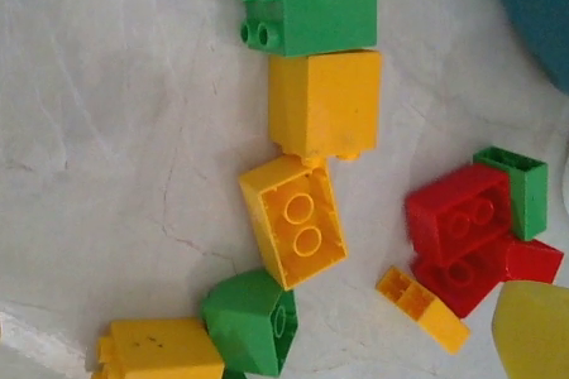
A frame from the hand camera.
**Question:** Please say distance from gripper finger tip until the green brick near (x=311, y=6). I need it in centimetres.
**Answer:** Approximately 10.9 cm.

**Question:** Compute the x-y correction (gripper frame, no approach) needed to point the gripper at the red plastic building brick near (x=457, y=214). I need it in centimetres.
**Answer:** Right by 10.3 cm and down by 7.1 cm.

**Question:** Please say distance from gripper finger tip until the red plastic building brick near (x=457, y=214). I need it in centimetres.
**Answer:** Approximately 17.6 cm.

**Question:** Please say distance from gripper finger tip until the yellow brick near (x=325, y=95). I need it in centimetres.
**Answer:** Approximately 10.2 cm.

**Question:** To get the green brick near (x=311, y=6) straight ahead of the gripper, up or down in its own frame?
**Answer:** Up.

